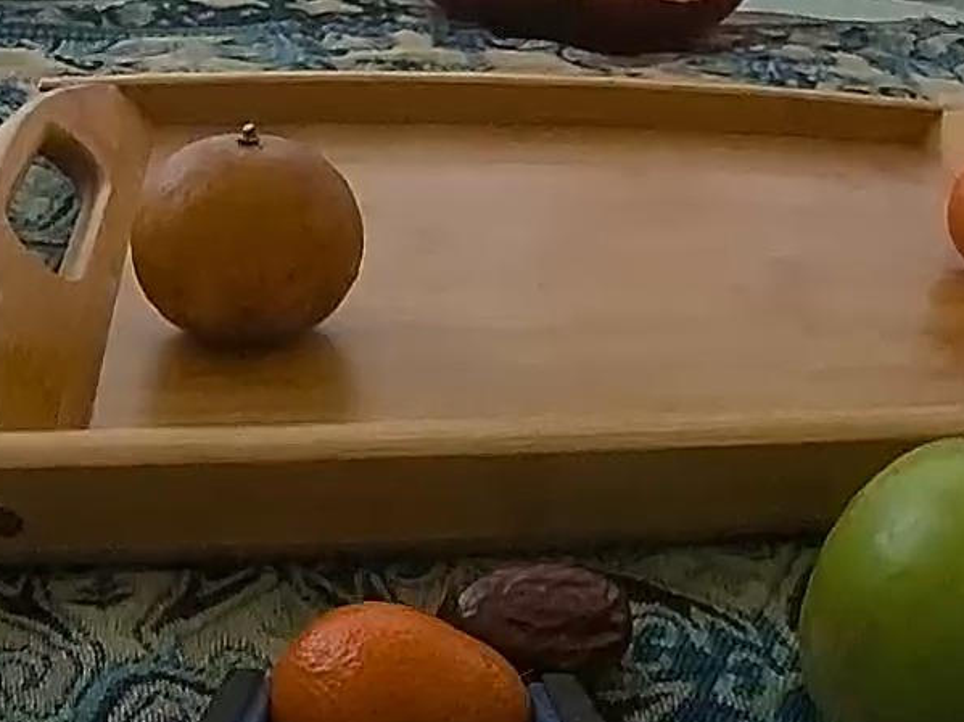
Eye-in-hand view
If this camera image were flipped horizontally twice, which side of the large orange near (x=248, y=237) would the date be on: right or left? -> Right
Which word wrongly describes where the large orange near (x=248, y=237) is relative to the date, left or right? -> Right
